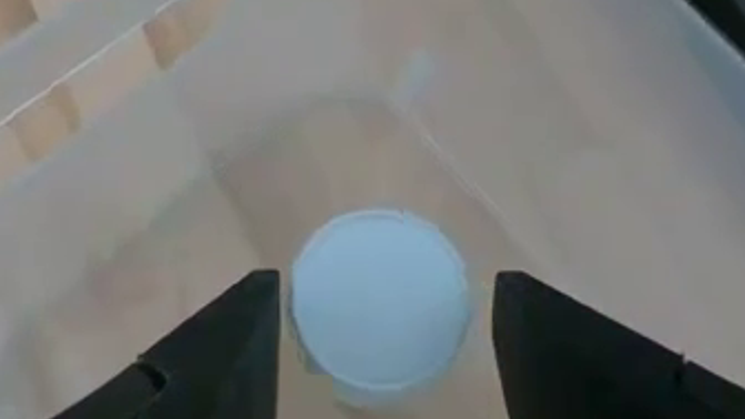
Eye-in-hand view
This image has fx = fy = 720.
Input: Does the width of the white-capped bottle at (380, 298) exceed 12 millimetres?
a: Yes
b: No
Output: a
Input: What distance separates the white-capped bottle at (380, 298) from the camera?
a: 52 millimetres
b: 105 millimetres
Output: b
